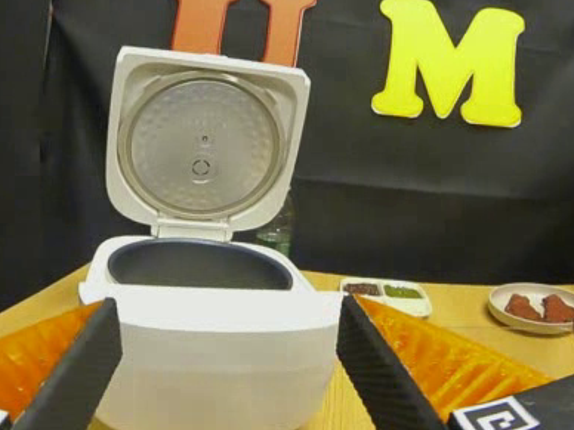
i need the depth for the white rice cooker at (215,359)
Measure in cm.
roughly 32.5 centimetres
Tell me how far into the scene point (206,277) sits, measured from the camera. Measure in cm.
roughly 56.9 centimetres
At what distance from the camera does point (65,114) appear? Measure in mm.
roughly 927 millimetres
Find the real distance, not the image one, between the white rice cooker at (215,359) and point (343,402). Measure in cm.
roughly 22.9 centimetres
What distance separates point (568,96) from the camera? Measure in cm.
roughly 89.1 centimetres
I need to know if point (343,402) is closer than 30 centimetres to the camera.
no
